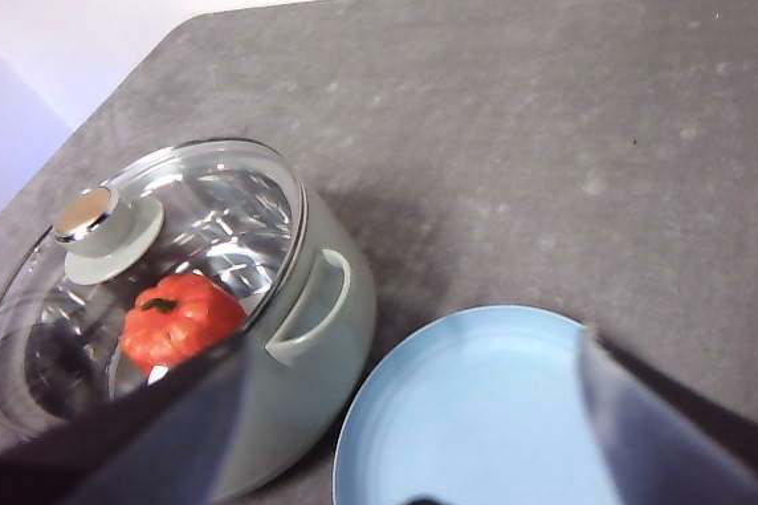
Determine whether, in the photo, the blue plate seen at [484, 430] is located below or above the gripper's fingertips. below
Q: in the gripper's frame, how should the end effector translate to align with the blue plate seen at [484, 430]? right: 4.5cm, down: 18.8cm
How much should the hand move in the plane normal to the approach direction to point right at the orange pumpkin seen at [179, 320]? left: 15.6cm, down: 12.8cm
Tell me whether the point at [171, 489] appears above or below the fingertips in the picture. below
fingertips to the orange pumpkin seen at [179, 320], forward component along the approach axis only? approximately 23.5cm
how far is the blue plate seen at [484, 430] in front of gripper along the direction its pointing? approximately 19.8cm
